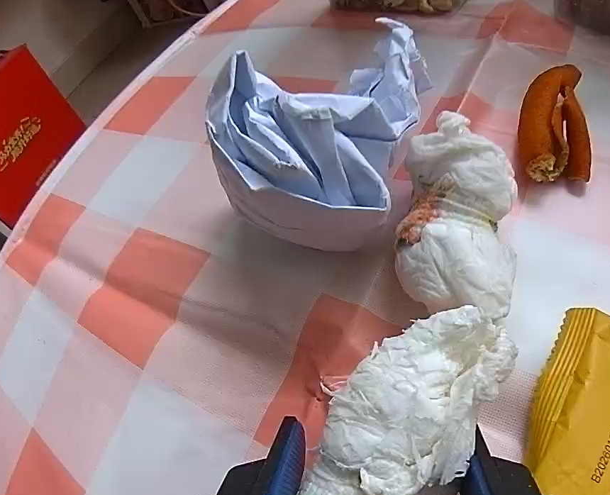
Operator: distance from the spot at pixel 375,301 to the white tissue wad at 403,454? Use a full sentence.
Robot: Measured in 3D, the distance from the spot at pixel 375,301 to the white tissue wad at 403,454 is 0.065 metres.
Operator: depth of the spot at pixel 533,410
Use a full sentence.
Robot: The distance from the camera to the spot at pixel 533,410 is 0.105 metres.
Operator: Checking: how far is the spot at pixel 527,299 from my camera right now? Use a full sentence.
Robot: From the lens, the spot at pixel 527,299 is about 0.130 metres away.
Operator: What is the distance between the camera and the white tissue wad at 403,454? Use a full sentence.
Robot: Measured from the camera, the white tissue wad at 403,454 is 0.083 metres away.
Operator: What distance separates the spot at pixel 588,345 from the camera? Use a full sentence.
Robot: From where the picture was taken, the spot at pixel 588,345 is about 0.107 metres away.
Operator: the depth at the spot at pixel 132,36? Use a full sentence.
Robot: The range from the camera to the spot at pixel 132,36 is 1.175 metres.
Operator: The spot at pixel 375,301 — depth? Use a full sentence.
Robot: From the lens, the spot at pixel 375,301 is about 0.143 metres away.
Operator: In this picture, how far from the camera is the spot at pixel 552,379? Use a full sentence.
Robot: The spot at pixel 552,379 has a depth from the camera of 0.106 metres.
